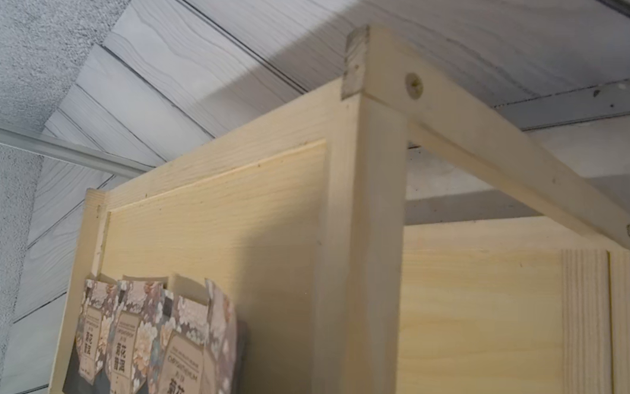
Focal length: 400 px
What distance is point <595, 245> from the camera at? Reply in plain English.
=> The range from the camera to point <595, 245> is 25.6 cm.
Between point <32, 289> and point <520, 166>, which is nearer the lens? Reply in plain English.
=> Between point <520, 166> and point <32, 289>, the lens is nearest to point <520, 166>.
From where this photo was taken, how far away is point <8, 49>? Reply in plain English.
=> Point <8, 49> sits 35.4 cm from the camera.
